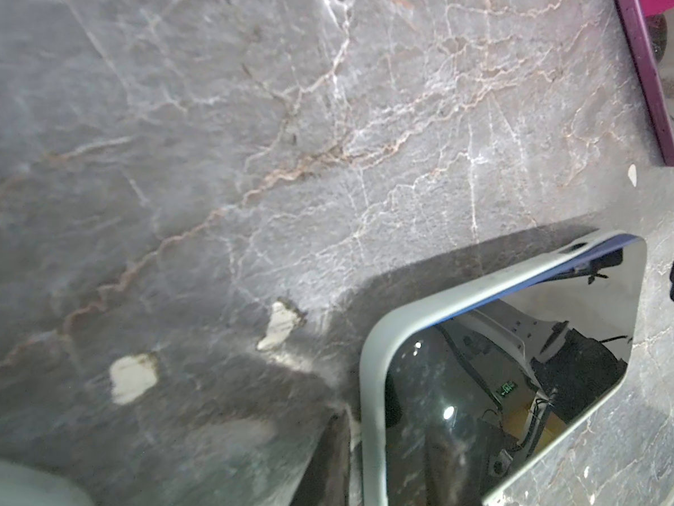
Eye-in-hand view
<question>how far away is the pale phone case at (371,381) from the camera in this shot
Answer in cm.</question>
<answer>9.8</answer>
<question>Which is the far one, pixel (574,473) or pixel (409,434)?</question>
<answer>pixel (574,473)</answer>
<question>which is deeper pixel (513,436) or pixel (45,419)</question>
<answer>pixel (513,436)</answer>
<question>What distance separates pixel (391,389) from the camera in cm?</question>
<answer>9.9</answer>
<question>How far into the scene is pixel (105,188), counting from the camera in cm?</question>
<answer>7.5</answer>
